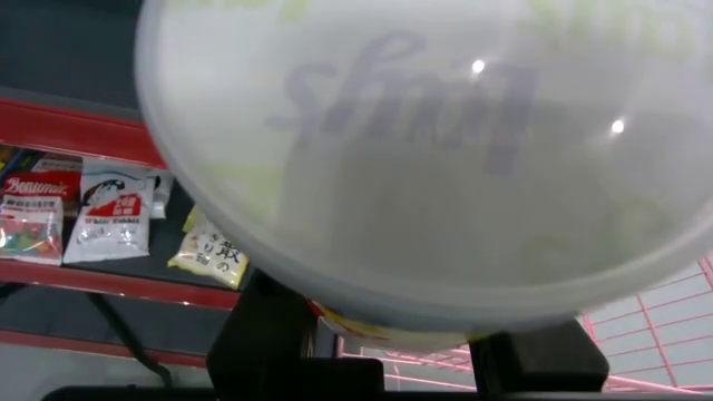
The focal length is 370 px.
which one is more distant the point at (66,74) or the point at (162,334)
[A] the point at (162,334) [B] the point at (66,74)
A
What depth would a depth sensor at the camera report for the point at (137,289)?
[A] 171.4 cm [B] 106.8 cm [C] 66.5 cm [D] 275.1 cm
C
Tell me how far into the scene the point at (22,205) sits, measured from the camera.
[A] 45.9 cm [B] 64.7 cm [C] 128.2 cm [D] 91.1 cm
B
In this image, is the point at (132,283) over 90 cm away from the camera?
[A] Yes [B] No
B
